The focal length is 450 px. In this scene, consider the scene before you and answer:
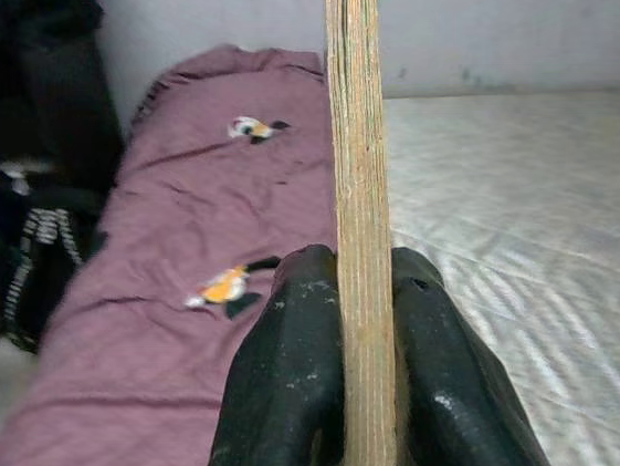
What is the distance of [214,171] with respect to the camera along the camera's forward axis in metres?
0.848

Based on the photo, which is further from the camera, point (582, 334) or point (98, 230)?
point (98, 230)

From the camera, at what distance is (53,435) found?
43.9cm

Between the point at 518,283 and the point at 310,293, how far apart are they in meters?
0.620

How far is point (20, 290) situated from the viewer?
922 mm

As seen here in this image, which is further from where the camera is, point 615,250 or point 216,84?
point 216,84

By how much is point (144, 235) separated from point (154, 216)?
52mm

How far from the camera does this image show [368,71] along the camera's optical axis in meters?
0.088

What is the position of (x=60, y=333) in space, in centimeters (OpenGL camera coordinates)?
(-31.1, -12.5, -56.5)

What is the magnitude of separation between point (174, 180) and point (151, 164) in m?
0.084

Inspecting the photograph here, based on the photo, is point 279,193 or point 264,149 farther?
point 264,149

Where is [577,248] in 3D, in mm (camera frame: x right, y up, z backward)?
(412, -24, -676)

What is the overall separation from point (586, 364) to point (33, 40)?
0.997 metres

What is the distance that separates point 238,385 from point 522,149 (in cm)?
102.5

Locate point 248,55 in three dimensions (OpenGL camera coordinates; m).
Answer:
(-0.152, 0.436, -1.117)

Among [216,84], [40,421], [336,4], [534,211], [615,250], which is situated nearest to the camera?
[336,4]

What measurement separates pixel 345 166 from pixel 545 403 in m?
0.494

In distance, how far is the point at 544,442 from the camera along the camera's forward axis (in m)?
0.431

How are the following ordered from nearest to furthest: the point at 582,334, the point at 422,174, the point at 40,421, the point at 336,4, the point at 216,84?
the point at 336,4
the point at 40,421
the point at 582,334
the point at 422,174
the point at 216,84

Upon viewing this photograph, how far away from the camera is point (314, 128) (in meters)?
0.975

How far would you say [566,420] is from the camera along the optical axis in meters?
0.448

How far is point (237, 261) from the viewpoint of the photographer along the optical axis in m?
0.633

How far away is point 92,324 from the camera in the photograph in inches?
22.08
